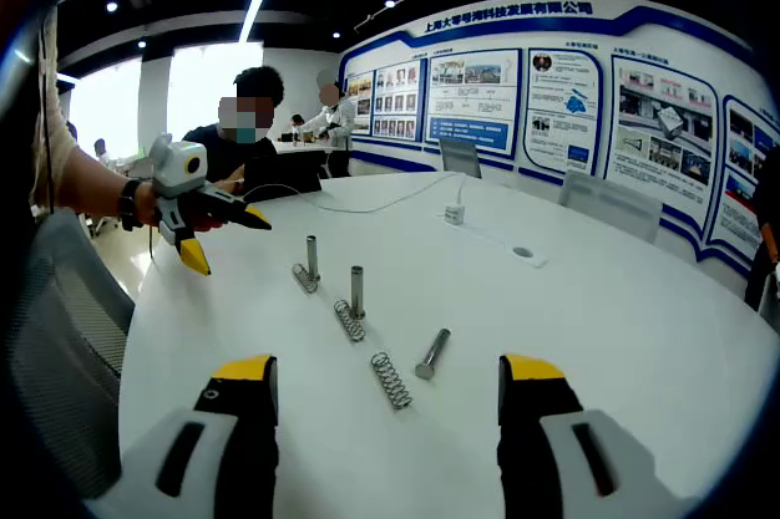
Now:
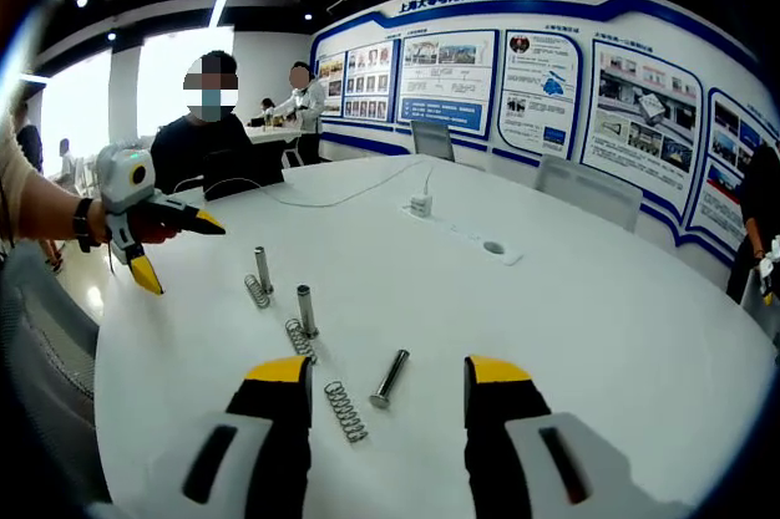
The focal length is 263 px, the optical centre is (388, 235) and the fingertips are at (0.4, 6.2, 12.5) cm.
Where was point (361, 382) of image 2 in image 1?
[406, 356]
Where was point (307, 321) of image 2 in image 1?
[356, 303]
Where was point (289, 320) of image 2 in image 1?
[338, 301]
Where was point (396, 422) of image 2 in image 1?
[439, 391]
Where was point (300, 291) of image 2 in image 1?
[355, 270]
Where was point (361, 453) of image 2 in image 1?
[406, 419]
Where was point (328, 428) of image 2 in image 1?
[373, 395]
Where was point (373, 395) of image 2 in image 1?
[421, 364]
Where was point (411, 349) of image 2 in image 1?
[451, 330]
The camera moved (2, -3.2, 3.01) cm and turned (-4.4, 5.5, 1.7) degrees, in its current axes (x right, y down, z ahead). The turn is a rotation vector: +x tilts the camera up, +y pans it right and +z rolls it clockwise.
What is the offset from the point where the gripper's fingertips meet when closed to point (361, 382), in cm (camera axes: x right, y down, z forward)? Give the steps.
In image 1: (406, 356)
Lens distortion: too large to triangulate
Depth ~ 19.3 cm
Right of the camera ~ -2.2 cm
Down from the camera ~ 12.2 cm
Offset = (right, down, depth) - fingertips = (-2.2, 12.2, 19.3) - (0.4, 6.2, 12.5) = (-2.6, 6.0, 6.8) cm
Would closing now pinch that exact spot? no
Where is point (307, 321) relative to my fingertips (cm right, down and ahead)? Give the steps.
In image 1: (356, 303)
Lens distortion: too large to triangulate
Depth ~ 22.2 cm
Right of the camera ~ -7.4 cm
Down from the camera ~ 7.8 cm
Offset = (right, down, depth) - fingertips = (-7.4, 7.8, 22.2) - (0.4, 6.2, 12.5) = (-7.8, 1.6, 9.7) cm
Would closing now pinch that exact spot? no
